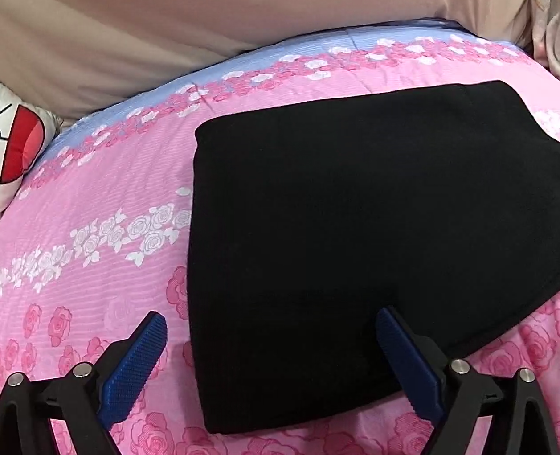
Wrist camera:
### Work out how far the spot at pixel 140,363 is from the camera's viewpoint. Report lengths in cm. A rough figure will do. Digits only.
8

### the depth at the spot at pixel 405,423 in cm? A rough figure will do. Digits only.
9

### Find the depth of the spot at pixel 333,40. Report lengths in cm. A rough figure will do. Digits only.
43

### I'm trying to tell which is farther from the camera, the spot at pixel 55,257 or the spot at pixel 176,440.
spot at pixel 55,257

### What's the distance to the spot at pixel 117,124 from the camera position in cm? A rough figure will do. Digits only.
42

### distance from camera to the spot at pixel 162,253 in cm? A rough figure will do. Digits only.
19

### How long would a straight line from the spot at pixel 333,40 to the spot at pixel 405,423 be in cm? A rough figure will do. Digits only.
57

